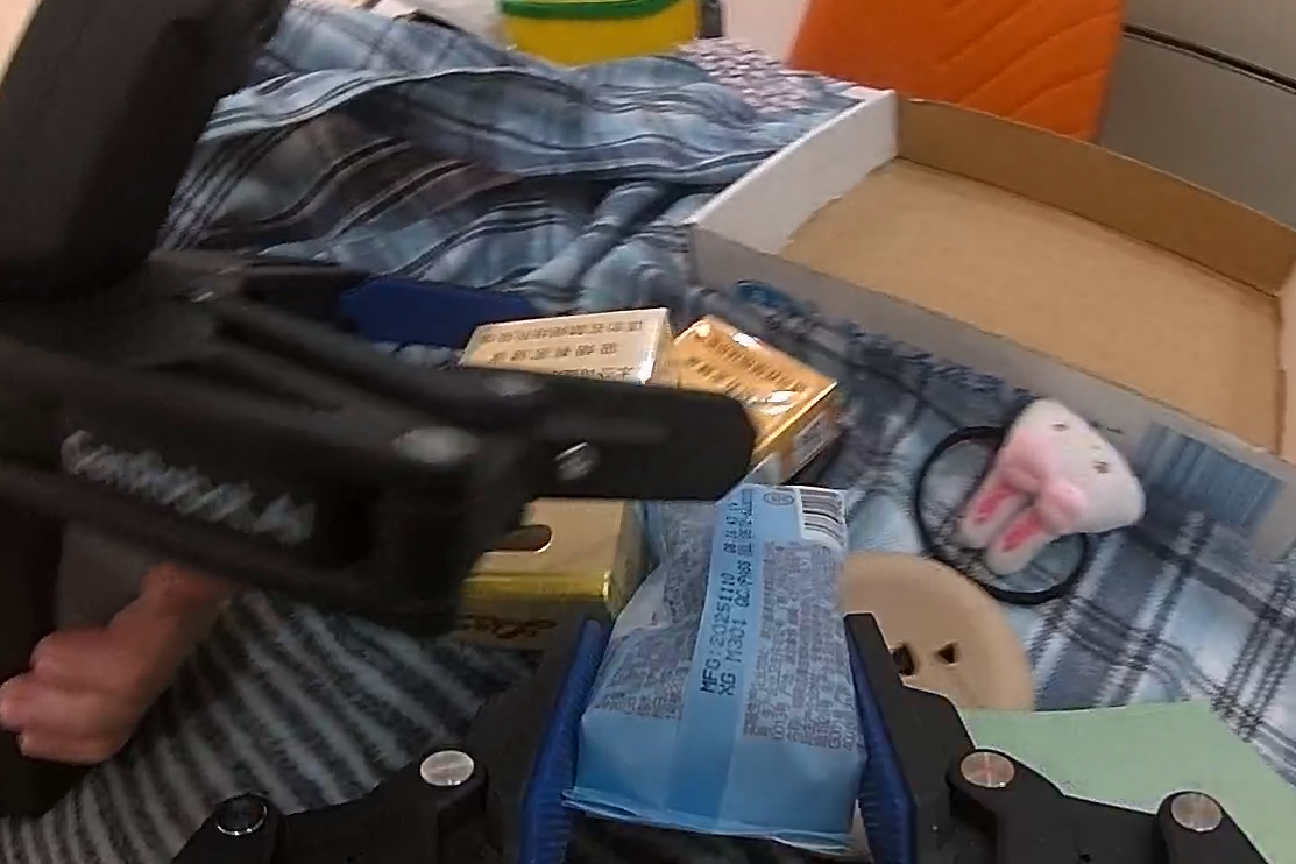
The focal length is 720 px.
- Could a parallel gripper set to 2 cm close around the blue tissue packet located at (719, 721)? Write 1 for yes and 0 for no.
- 0
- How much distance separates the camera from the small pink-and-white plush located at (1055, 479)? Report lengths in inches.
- roughly 7 in
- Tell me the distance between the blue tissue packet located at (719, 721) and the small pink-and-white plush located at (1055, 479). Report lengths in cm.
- roughly 13 cm
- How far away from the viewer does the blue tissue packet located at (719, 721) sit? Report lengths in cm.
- roughly 9 cm
